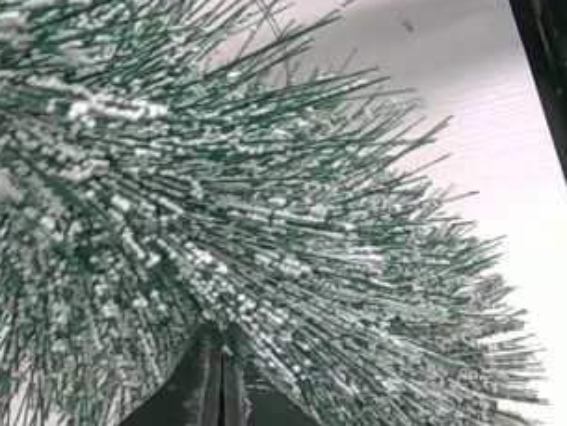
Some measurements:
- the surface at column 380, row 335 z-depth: 16 cm
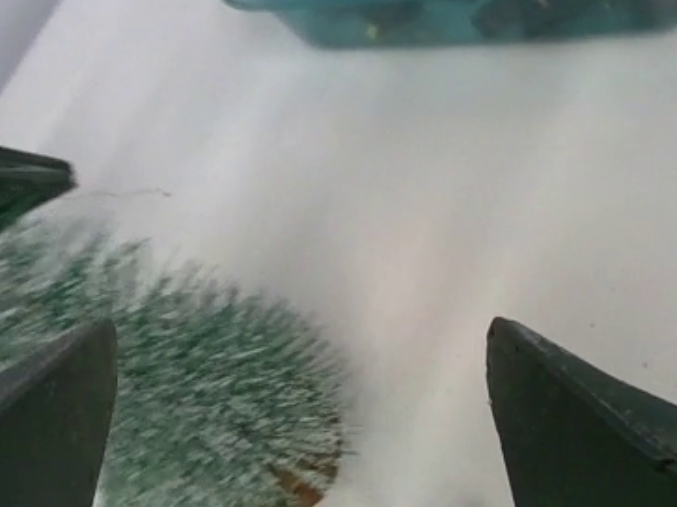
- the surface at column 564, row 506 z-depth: 11 cm
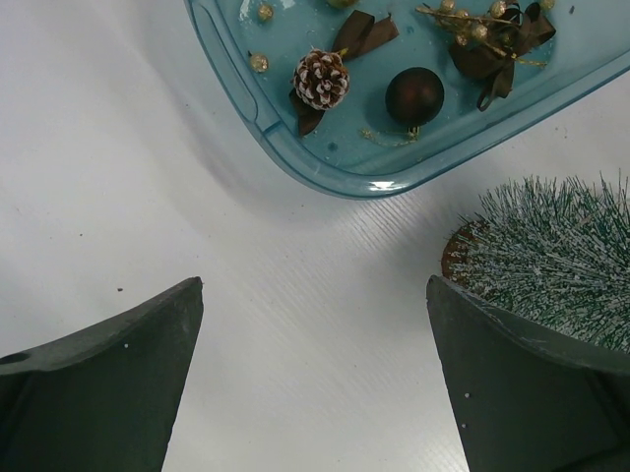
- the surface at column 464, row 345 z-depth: 11 cm
